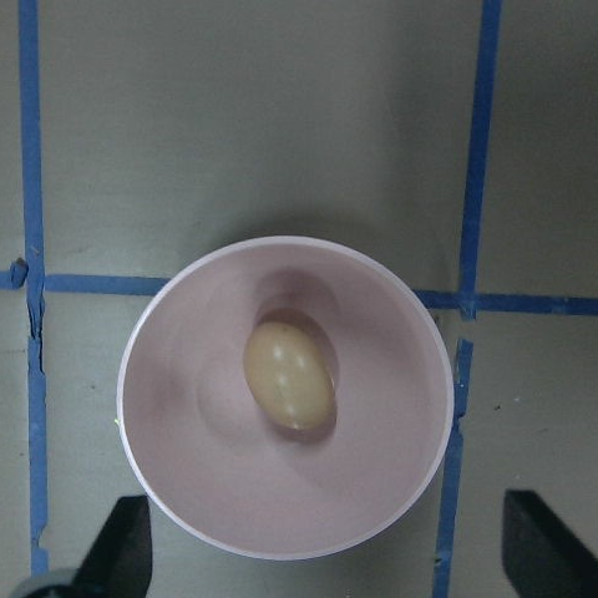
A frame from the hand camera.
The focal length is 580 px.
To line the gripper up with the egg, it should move 8 mm to the left and 10 mm up.
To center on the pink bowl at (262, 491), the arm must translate left.
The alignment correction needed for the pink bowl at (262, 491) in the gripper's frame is 21 mm to the left and 56 mm down.
